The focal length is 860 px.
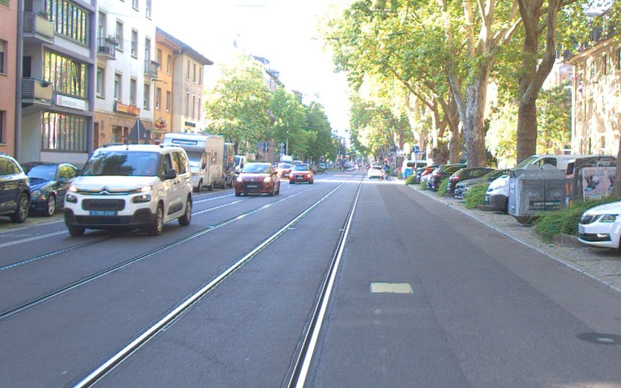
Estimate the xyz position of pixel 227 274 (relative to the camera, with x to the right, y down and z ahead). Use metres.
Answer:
(-1.10, 1.03, 11.74)

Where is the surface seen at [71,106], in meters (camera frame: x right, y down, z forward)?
(-12.40, -4.34, 46.12)

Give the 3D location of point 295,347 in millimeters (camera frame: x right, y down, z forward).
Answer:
(-125, 1213, 7250)

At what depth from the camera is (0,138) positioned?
38513 millimetres

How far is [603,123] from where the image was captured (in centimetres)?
6184

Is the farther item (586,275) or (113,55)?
(113,55)

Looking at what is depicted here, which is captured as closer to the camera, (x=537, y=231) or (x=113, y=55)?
(x=537, y=231)

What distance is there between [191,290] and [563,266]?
21.4ft

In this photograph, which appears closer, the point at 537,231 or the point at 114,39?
the point at 537,231

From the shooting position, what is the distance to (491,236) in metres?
19.5

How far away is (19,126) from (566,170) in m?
26.2

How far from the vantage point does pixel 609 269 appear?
42.9 ft

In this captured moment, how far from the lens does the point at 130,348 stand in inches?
290

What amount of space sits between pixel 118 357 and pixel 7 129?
111 ft

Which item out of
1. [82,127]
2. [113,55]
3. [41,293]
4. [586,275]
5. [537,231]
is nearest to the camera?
[41,293]

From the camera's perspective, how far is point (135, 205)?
17.4 m

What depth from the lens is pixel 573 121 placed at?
70.3m

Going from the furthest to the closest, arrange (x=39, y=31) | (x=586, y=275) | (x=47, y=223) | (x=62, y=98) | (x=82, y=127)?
(x=82, y=127)
(x=62, y=98)
(x=39, y=31)
(x=47, y=223)
(x=586, y=275)

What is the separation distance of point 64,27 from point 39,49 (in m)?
3.98

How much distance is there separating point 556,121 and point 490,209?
157 ft

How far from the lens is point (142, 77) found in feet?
201

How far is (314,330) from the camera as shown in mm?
8068

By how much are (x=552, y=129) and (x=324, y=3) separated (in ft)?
91.6
